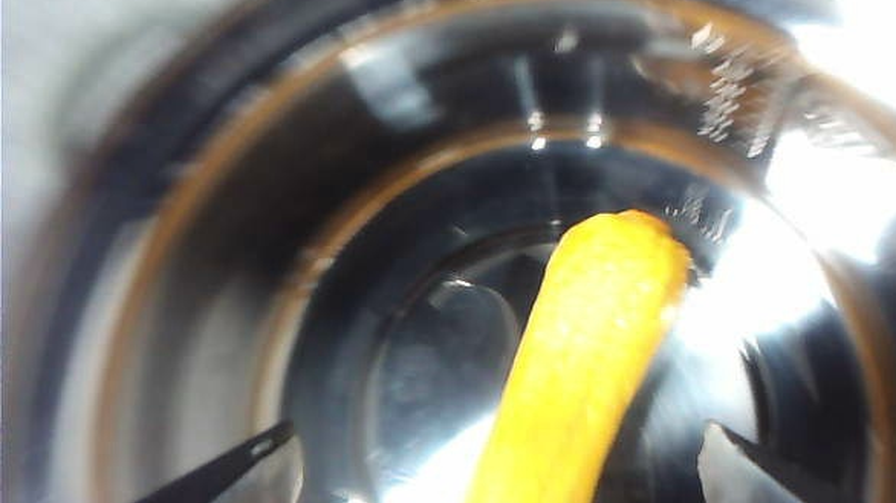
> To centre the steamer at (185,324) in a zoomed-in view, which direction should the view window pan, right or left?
left
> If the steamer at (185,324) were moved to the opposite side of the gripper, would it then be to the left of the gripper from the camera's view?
no
